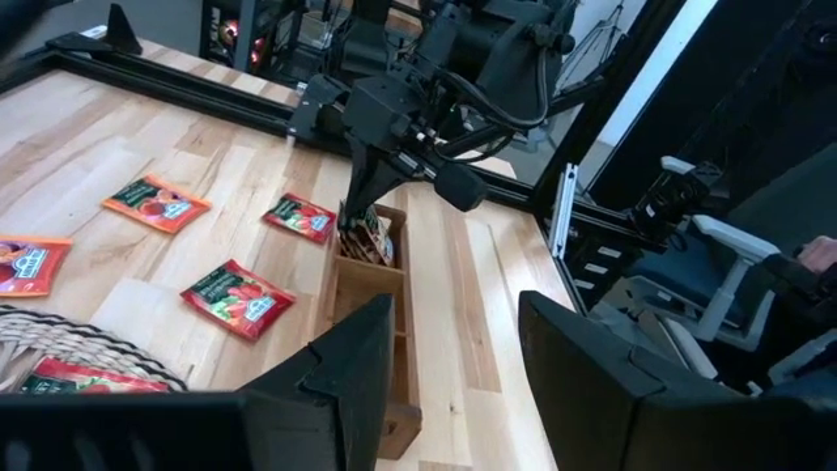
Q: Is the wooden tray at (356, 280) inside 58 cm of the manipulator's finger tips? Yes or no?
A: Yes.
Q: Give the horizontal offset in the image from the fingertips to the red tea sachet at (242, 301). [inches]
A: The lateral move that lines the hand up with the red tea sachet at (242, 301) is 7 in to the left.
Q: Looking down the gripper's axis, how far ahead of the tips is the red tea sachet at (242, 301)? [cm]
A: Depth-wise, along the approach, the red tea sachet at (242, 301) lies in front of the fingers by 24 cm.
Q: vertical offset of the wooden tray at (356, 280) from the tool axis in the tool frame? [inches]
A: The up/down move of the end effector in its own frame that lines it up with the wooden tray at (356, 280) is 5 in down.
